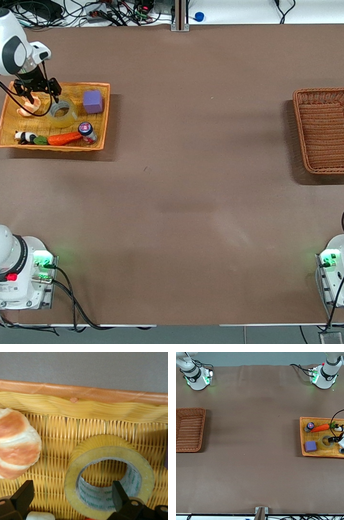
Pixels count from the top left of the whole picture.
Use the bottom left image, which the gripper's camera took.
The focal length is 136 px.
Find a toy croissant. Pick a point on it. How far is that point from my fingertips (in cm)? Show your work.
Where the fingertips would meet: pixel (72, 488), depth ~ 16.4 cm
Toy croissant: pixel (12, 443), depth ~ 15.7 cm
Ahead = object depth - fingertip depth = 15.7 - 16.4 = -0.7 cm
Right of the fingertips ~ -7.0 cm
Down from the fingertips ~ -5.5 cm
Straight-line distance = sqrt(ahead**2 + right**2 + down**2) = sqrt((-0.7)**2 + (-7.0)**2 + (-5.5)**2) = 8.9 cm
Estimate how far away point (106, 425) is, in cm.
19.8
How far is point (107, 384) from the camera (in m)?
0.18
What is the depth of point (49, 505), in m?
0.24
